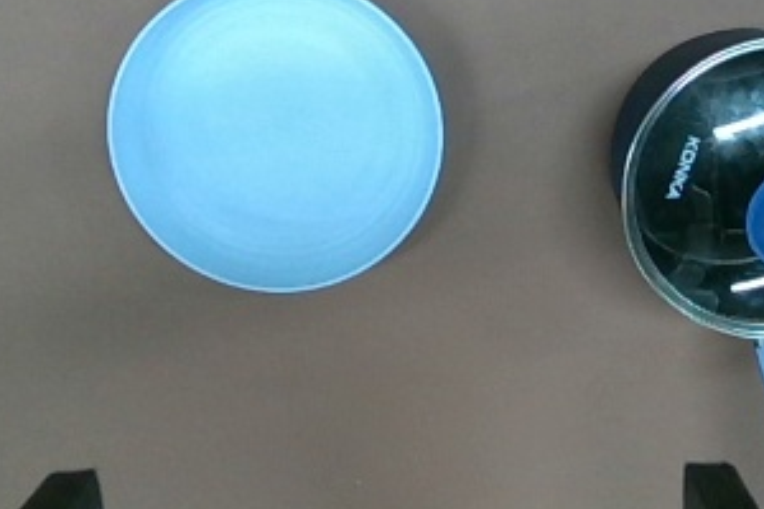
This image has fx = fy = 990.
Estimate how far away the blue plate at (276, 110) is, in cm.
59.8
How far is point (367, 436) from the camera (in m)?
0.643
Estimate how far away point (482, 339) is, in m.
0.636
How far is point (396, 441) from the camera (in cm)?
64.4
